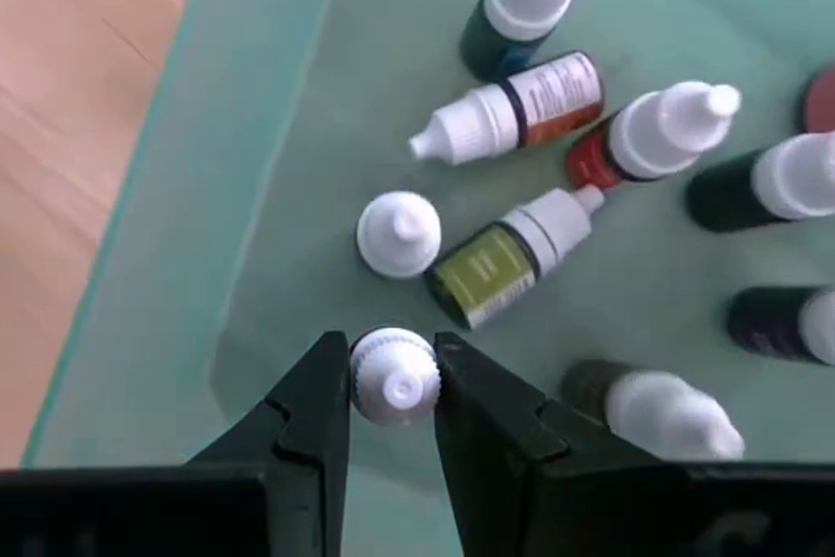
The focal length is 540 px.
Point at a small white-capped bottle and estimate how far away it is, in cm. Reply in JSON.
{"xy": [651, 139], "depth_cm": 11.5}
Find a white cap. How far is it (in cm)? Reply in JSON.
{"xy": [394, 365], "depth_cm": 8.7}
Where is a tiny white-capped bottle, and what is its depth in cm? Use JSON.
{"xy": [643, 401], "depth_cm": 12.7}
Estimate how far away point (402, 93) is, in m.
0.151
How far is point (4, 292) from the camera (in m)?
0.149
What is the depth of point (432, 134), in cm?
13.9
